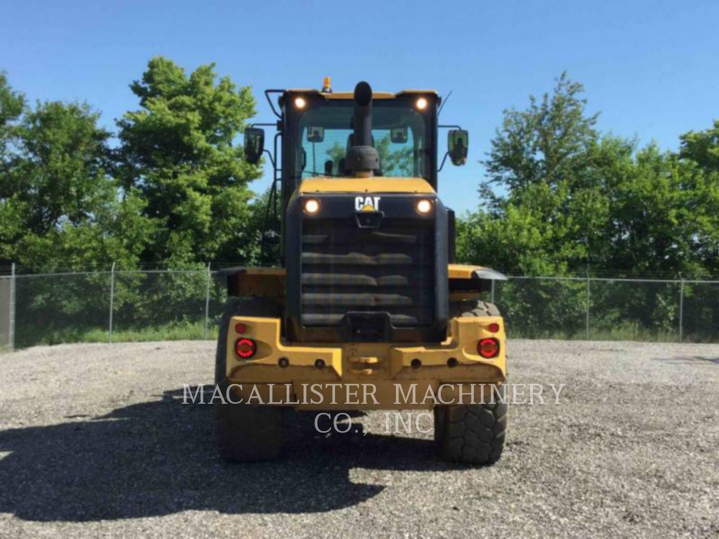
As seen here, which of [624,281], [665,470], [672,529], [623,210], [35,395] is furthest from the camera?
[623,210]

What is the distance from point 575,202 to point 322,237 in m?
19.2

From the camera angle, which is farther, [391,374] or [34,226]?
[34,226]

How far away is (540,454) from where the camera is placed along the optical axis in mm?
5891

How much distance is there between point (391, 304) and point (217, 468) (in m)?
1.94

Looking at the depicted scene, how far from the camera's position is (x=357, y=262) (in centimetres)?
480

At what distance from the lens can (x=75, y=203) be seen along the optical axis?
21.2m

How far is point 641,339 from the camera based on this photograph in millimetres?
18391

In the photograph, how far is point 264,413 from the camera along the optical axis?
17.6ft

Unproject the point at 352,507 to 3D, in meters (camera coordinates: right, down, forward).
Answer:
(-0.05, 1.56, 4.63)

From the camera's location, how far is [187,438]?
6.43 metres

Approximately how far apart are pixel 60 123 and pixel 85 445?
18935 mm

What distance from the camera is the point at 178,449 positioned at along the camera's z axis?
6.04 meters

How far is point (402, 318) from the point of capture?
4789mm

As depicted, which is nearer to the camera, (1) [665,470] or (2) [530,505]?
(2) [530,505]

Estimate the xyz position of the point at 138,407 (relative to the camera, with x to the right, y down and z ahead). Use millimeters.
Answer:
(-2533, 1589, 8125)

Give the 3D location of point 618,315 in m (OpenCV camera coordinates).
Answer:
(6.79, 1.21, 18.55)

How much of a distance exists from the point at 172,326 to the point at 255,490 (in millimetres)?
13487

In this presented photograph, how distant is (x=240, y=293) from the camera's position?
218 inches

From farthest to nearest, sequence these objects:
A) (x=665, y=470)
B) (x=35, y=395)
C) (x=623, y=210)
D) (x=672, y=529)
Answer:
(x=623, y=210) → (x=35, y=395) → (x=665, y=470) → (x=672, y=529)

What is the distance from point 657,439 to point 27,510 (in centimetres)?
526

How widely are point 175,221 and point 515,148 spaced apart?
1378 centimetres
